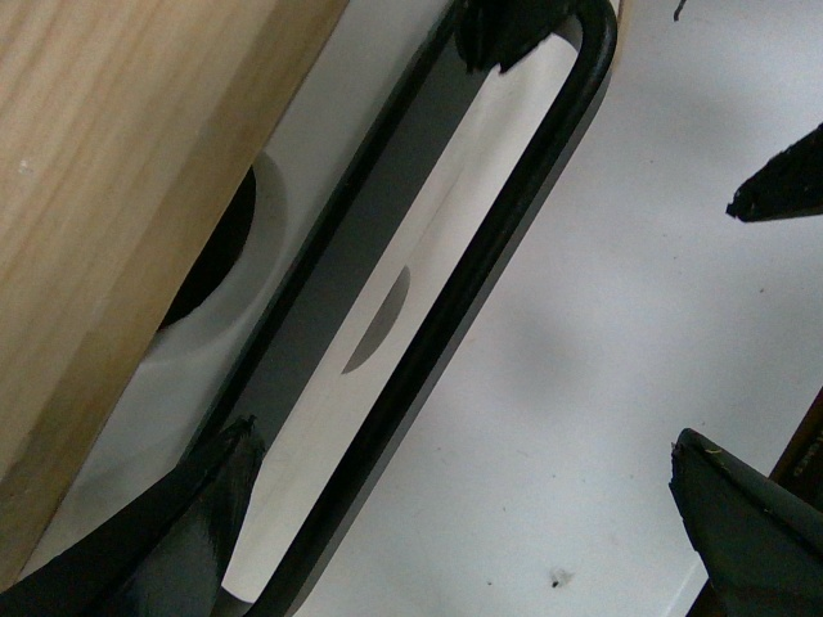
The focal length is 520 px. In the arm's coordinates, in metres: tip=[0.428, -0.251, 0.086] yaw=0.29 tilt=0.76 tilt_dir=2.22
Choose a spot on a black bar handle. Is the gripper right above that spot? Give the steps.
Black bar handle: pixel (457, 323)
Spot straight below the gripper: (530, 417)
Error right in the picture ≈ 0.002 m
Error up in the picture ≈ 0.019 m
Picture right, in the arm's axes = (cos(yaw), sin(yaw)) = (cos(0.29), sin(0.29)) = (0.958, 0.286)
Picture up, in the arm's axes = (-sin(yaw), cos(yaw)) = (-0.286, 0.958)
Move = error right × picture right + error up × picture up = 0.002 × (0.958, 0.286) + 0.019 × (-0.286, 0.958) = (-0.004, 0.019) m
Target = tip + move = (0.428, -0.251) + (-0.004, 0.019) = (0.424, -0.232) m
Length of the move = √((-0.004)² + 0.019²) = 0.019 m
Lined up (within 0.02 m)? 0.019 < 0.02, so yes
